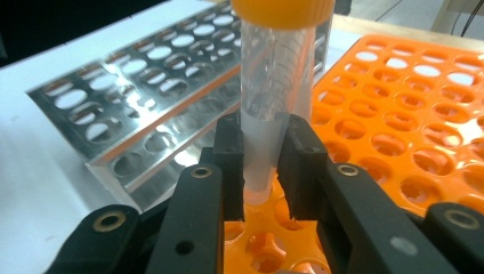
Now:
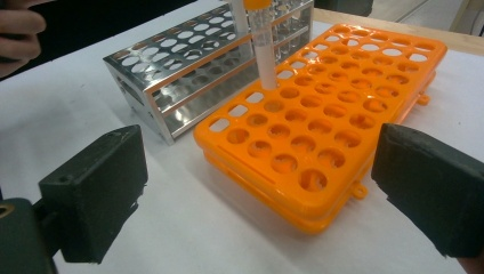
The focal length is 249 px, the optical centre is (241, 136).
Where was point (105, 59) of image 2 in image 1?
[30, 95]
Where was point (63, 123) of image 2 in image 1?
out of view
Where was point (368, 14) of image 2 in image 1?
[347, 13]
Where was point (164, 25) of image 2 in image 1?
[132, 30]
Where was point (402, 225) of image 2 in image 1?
out of view
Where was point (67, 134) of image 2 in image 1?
out of view
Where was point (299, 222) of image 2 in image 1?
out of view
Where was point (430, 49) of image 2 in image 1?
out of view
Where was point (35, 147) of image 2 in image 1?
out of view
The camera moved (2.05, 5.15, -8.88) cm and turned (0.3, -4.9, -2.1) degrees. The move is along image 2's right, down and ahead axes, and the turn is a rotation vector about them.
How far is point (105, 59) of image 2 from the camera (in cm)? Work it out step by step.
In image 1: (30, 95)
Lens distortion: small
With the camera's turn undone = (30, 95) rotated by (-0.3, 4.9, 2.1) degrees = (66, 92)
Disparity in x = 66 - 105 = -39 px
Pixels from centre = 66 - 241 = -175 px
Depth = (focal length * move right - pixels from centre * move ahead) / disparity = (249 * 2.05 - (-175) * (-8.88)) / (-39) = (510.45 - 1554) / (-39) = -1043.55 / (-39) = 26.8 cm
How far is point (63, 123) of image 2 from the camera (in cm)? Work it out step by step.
In image 1: out of view, so can't triangulate
Estimated depth ≈ 32.0 cm
